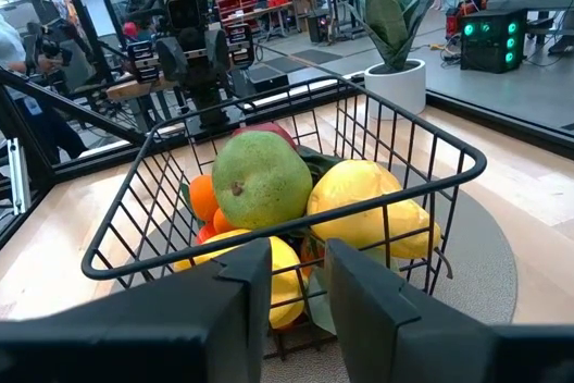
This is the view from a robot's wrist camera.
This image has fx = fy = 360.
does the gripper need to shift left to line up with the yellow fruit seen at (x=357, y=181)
no
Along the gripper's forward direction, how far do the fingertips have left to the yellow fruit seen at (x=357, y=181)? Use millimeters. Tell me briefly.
About 139 millimetres, forward only.
